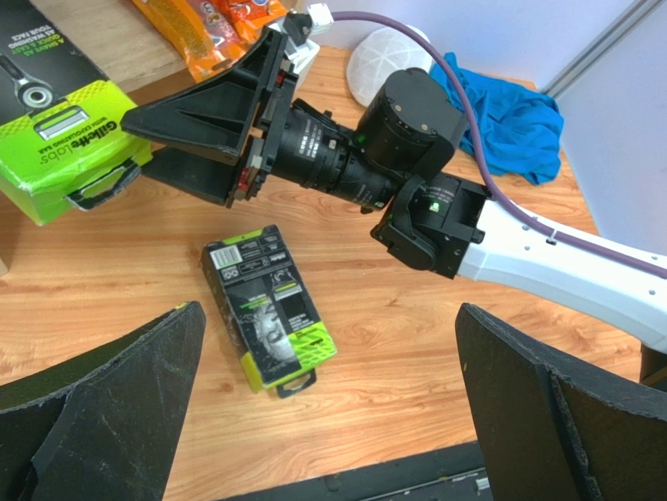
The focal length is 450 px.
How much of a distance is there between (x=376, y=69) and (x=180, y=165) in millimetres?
496

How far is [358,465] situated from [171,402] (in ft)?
1.595

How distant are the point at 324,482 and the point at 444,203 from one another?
364 millimetres

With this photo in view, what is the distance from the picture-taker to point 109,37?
41.1 centimetres

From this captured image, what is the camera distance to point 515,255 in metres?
0.349

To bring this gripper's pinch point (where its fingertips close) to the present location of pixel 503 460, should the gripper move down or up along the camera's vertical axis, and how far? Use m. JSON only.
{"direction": "down", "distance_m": 0.030}

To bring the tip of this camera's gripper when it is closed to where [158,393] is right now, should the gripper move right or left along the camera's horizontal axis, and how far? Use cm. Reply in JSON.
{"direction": "left", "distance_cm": 4.2}

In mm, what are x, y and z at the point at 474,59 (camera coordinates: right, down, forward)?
(295, -397, 938)

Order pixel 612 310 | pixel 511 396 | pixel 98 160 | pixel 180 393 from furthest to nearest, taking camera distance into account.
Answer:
pixel 612 310
pixel 98 160
pixel 180 393
pixel 511 396

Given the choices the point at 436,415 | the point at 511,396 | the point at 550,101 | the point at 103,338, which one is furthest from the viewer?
the point at 550,101

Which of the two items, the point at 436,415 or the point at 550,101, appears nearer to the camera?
the point at 436,415

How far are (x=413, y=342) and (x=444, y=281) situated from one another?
0.393ft

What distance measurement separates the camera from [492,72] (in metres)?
0.979

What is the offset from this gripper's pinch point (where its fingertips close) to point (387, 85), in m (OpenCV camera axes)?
(0.037, -0.131, 0.154)

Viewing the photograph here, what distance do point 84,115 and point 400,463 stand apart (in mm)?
517

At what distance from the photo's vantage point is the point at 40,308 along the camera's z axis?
49.1 cm

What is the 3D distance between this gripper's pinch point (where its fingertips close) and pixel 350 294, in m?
0.492

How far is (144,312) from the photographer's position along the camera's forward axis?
0.529 meters

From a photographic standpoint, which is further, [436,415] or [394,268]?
[394,268]

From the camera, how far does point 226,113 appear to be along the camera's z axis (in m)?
0.308

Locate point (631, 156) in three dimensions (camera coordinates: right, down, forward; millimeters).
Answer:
(589, -184, 884)

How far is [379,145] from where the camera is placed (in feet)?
1.060

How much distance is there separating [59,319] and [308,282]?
0.300 m

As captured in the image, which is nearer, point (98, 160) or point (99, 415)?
point (99, 415)

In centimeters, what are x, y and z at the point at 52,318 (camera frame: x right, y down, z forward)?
(-30.9, 7.5, 49.2)

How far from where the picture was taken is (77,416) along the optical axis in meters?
0.075

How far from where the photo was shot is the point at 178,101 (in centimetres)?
30.3
